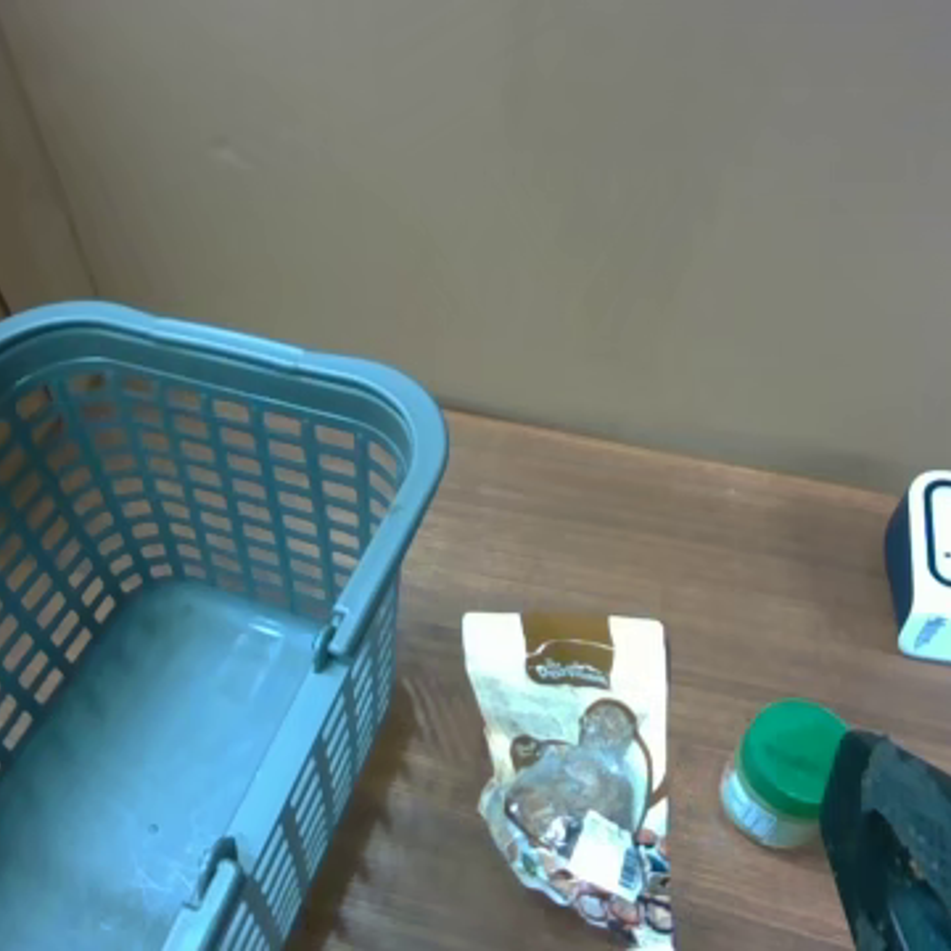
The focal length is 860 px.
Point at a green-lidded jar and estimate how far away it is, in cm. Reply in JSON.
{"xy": [775, 780], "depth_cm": 50.4}
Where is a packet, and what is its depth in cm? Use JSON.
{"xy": [563, 672], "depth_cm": 60.9}
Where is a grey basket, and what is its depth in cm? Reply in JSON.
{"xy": [83, 579], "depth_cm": 62.7}
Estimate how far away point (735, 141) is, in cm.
58.5
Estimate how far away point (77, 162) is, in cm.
77.6
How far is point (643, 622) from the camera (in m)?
0.649
